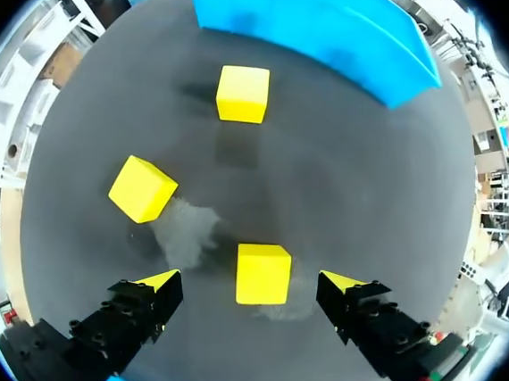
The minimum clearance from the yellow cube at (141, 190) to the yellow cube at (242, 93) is 5 cm.
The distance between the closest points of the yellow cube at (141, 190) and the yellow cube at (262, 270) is 5 cm.
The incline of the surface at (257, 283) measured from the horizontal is 1°.
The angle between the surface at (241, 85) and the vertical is 88°.
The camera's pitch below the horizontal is 83°.
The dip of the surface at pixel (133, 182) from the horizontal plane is 1°.
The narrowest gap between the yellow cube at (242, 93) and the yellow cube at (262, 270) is 8 cm.
